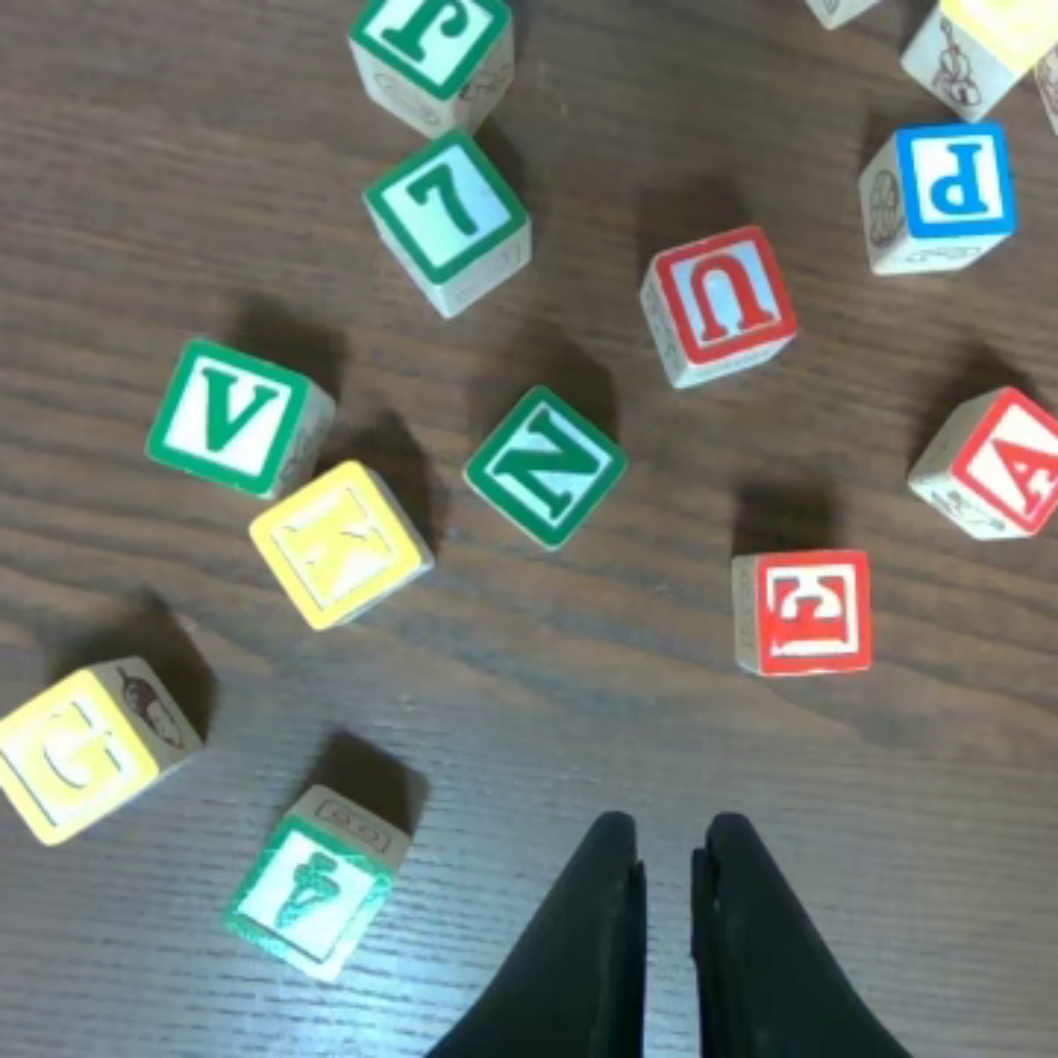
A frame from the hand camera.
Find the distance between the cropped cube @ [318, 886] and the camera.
Around 22.0 centimeters

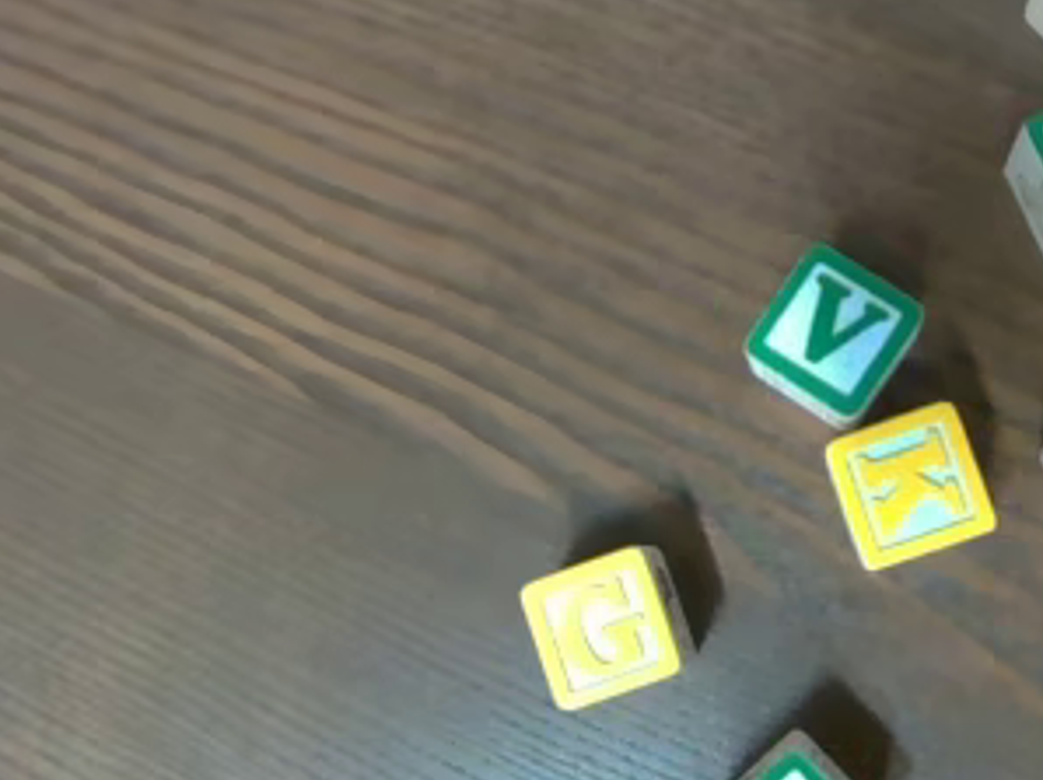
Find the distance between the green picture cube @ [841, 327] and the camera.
Around 25.4 centimeters

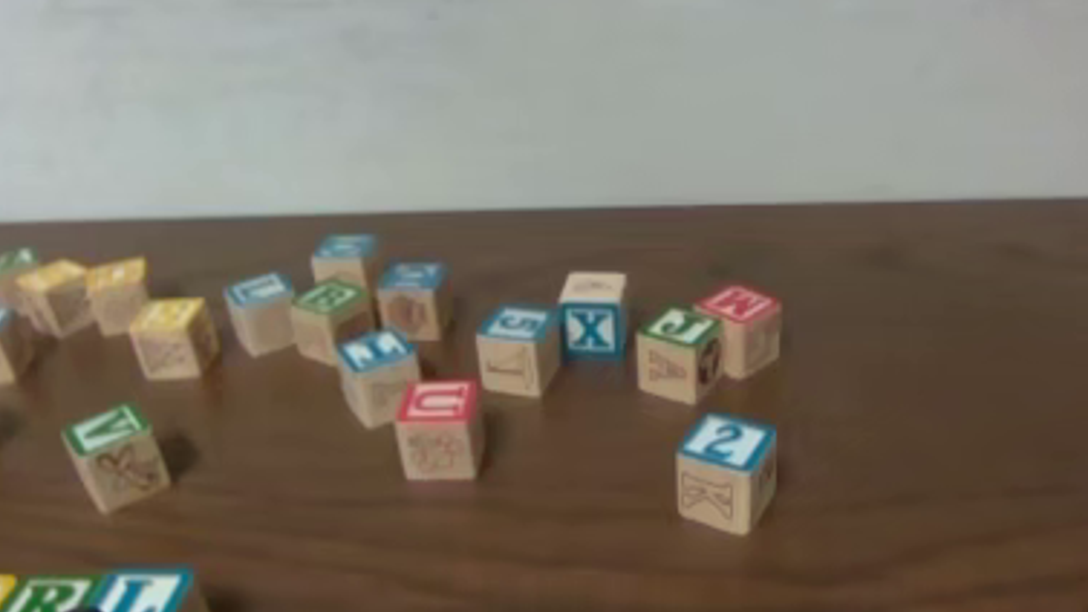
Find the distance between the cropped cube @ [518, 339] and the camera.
Around 42.4 centimeters

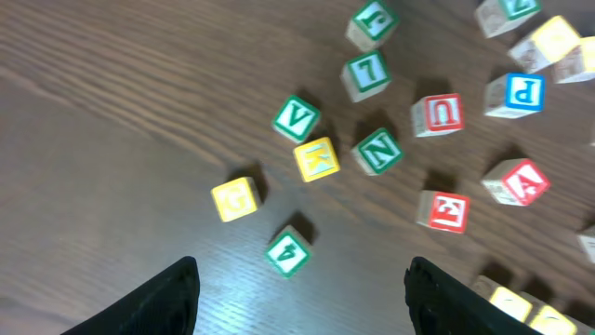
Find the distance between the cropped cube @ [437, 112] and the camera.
Around 24.9 centimeters

